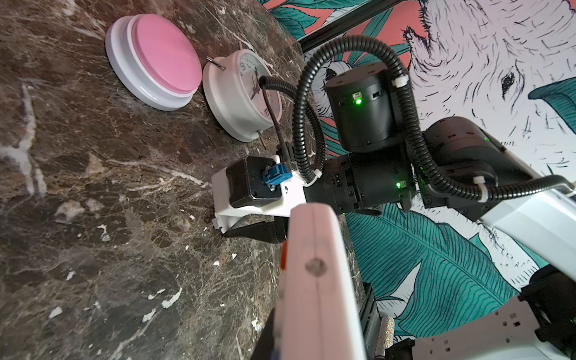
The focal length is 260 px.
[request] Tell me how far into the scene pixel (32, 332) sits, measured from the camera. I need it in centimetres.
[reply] Somewhere near 16.1 cm.
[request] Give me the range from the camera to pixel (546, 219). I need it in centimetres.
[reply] Approximately 20.0 cm.
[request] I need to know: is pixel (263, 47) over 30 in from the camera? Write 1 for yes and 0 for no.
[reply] 0
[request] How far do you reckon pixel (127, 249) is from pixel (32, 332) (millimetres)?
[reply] Roughly 65 mm.
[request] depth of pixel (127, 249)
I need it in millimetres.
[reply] Roughly 214 mm.
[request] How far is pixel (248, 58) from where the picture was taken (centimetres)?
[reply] 35.9 cm, roughly.
